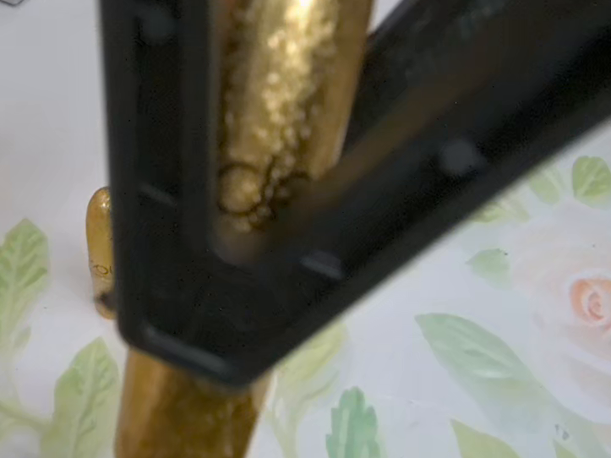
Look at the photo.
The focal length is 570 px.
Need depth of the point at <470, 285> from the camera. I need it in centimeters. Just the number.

30.6

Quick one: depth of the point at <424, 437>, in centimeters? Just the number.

25.7

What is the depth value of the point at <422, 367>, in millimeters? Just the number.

275

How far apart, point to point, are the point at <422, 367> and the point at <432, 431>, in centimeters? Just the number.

2.6

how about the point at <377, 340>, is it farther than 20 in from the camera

Nope

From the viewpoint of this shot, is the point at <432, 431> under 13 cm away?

Nope

